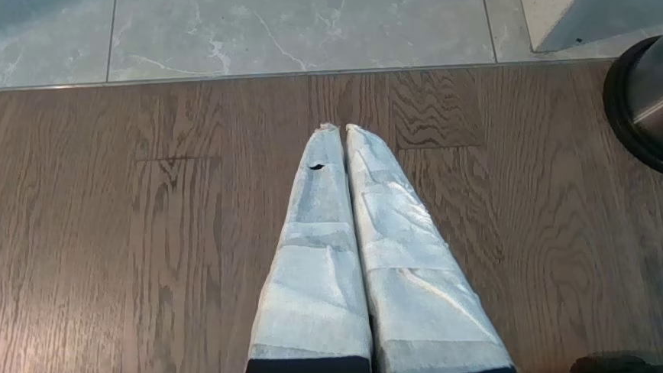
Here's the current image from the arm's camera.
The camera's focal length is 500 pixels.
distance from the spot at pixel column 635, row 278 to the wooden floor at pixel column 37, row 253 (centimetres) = 83.5
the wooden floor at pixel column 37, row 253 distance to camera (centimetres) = 67.9
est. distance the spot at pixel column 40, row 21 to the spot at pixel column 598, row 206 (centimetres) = 92.5
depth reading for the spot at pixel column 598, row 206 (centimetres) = 74.0
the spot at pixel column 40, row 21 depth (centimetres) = 78.9
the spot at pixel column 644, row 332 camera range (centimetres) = 69.3
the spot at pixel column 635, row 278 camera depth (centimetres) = 71.2
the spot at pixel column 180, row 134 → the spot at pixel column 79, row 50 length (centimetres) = 23.3
